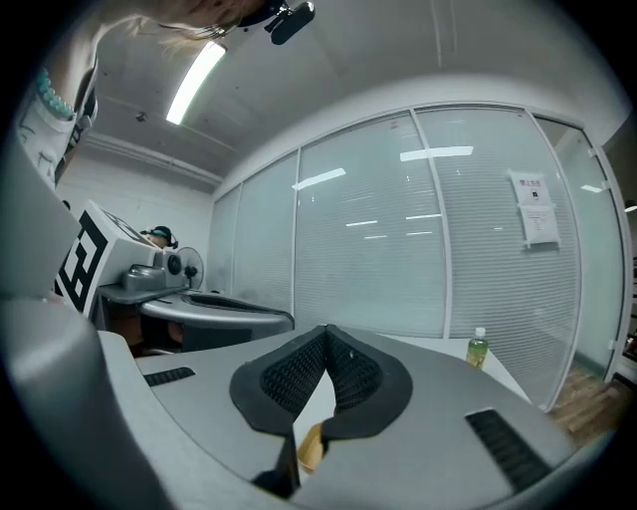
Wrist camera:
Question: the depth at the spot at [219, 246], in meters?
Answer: About 2.113 meters

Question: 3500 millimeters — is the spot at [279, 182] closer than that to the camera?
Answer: Yes

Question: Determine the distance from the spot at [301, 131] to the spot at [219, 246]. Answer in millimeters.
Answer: About 2009 millimeters

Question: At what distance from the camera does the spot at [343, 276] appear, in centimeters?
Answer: About 102.9 centimeters

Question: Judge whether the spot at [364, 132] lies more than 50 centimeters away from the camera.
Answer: Yes

